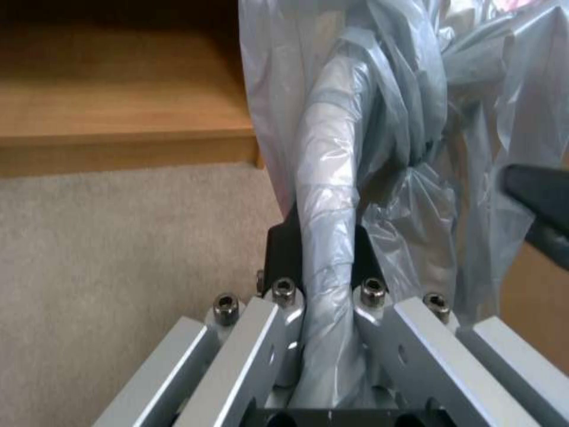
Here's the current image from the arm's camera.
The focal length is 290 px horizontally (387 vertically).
**Question:** Pick the nearer of the spot at pixel x=102, y=162 and the spot at pixel x=18, y=252.
**Answer:** spot at pixel x=18, y=252

**Question:** What's the camera depth reading for the spot at pixel x=189, y=175 in m? Leave out the unit.
**Answer:** 0.458

**Question:** What distance is the spot at pixel x=34, y=101 from the camera at in m? Leave out the unit.
**Answer:** 0.374

**Question:** Compute the depth of the spot at pixel x=183, y=130 in camera coordinates. Answer in m. Leave out the unit.
**Answer:** 0.407

**Question:** what is distance of the spot at pixel x=15, y=237 to the camera
Answer in m. Leave out the unit.
**Answer:** 0.357

